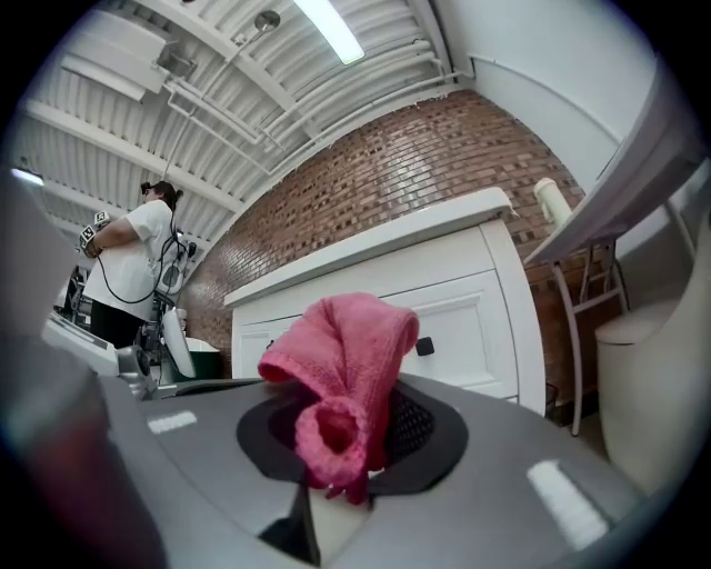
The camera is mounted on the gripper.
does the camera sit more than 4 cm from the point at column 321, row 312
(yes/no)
Yes
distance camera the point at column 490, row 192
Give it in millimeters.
Around 238 mm
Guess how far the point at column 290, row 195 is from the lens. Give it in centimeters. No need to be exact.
Around 172 cm
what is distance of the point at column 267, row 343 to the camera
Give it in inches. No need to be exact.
Around 19 in
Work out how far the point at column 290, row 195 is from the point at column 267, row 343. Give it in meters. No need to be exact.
Around 1.79 m
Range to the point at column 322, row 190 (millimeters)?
Around 1421 mm
